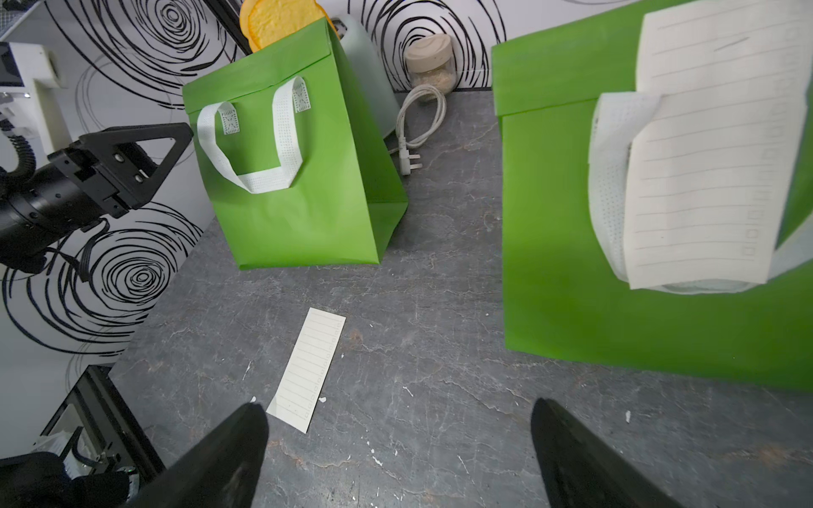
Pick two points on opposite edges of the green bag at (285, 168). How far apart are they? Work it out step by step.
True span ≈ 21.7 cm
Opposite edges: (211, 201), (377, 128)
Span in pixels = √((377 - 211)² + (201 - 128)²) = 181 px
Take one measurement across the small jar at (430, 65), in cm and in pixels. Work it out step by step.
True span ≈ 7.6 cm
Opposite edges: (407, 69), (452, 62)
Span in pixels = √((452 - 407)² + (69 - 62)²) = 46 px
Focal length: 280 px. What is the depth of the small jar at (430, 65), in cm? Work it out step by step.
Depth = focal length · true span / span in pixels = 280 · 7.6 / 46 = 46.3 cm
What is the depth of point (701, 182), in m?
0.154
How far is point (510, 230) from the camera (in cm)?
19.2
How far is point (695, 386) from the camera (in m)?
0.241
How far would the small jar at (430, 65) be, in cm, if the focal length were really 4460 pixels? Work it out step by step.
Depth = focal length · true span / span in pixels = 4460 · 7.6 / 46 = 736.9 cm
